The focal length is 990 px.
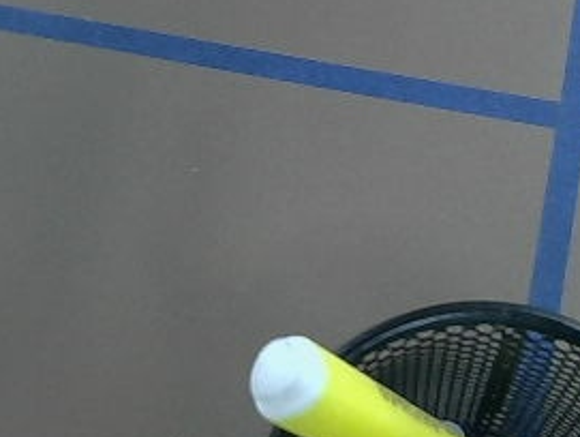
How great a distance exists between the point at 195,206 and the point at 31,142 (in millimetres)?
62

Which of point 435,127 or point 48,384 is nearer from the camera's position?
point 48,384

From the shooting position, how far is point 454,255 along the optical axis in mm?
306

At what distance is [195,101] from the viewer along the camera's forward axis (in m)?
0.337

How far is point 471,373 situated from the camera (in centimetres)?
22.9

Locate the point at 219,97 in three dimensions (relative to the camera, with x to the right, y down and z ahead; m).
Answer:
(-0.024, -0.041, 0.337)

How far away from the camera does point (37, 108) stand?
13.43 inches

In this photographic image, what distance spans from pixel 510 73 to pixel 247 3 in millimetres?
96

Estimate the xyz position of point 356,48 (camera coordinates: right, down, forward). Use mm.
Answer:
(23, -59, 340)

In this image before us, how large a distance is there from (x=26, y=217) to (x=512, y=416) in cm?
16.8

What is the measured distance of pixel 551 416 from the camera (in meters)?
0.241

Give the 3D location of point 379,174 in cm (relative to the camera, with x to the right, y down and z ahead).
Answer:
(2.9, -1.4, 32.0)

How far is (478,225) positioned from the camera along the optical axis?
0.309 metres

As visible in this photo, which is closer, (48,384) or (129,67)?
(48,384)

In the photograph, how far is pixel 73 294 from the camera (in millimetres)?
312

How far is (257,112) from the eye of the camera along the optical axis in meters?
0.333

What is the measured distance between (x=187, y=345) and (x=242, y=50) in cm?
10.6

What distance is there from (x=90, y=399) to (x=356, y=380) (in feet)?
0.456

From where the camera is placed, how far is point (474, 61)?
0.334 meters

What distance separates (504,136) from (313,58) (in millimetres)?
70
